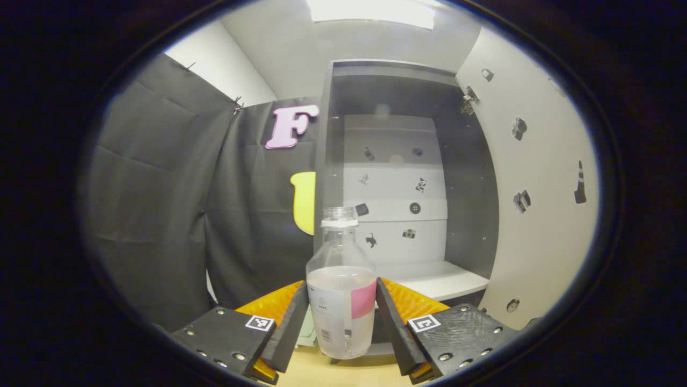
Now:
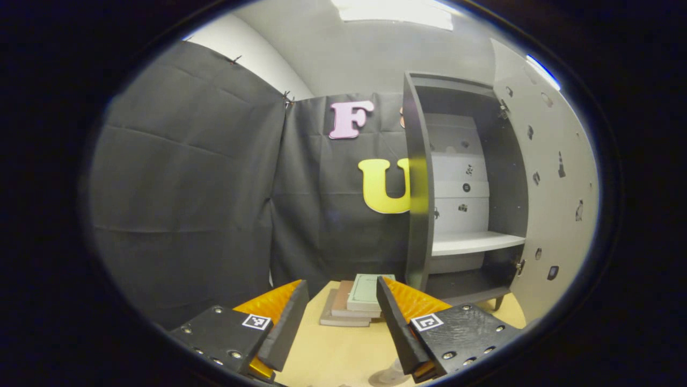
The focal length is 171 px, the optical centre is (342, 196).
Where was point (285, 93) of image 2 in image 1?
[236, 99]
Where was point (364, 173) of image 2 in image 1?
[295, 189]
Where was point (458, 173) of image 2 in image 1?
[404, 190]
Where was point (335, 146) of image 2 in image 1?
[270, 157]
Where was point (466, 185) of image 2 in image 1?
[414, 204]
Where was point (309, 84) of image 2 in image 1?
[274, 87]
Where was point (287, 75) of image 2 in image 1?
[250, 79]
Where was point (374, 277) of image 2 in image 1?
hidden
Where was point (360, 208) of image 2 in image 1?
[290, 228]
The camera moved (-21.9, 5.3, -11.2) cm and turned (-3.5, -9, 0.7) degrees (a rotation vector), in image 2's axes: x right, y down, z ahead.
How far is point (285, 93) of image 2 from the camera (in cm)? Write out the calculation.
In image 1: (236, 99)
Lens distortion: too large to triangulate
Depth ≈ 116.2 cm
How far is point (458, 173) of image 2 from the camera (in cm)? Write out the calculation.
In image 1: (404, 190)
Lens distortion: too large to triangulate
Depth ≈ 64.2 cm
